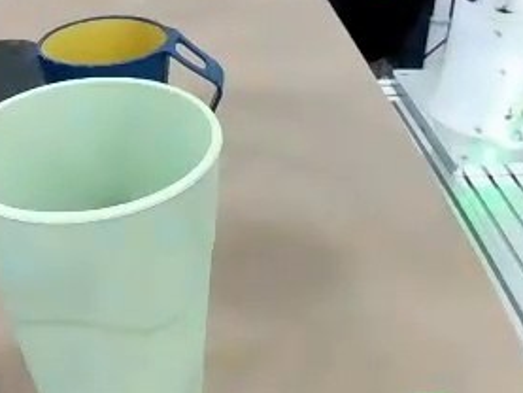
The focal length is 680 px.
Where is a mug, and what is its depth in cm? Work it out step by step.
Pixel: (99, 40)
Edges: (40, 42), (221, 70)
Size in the image = √((221 − 40)² + (70 − 42)²) = 183 px
Actual size ≈ 11.1 cm
Depth = focal length × actual size ÷ size in the image = 680 × 11.1 ÷ 183 = 41.2 cm
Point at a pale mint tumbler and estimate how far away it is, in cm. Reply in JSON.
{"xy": [87, 180], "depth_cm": 26.4}
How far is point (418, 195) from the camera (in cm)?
46.2
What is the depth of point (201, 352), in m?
0.260
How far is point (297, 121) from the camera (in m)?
0.540
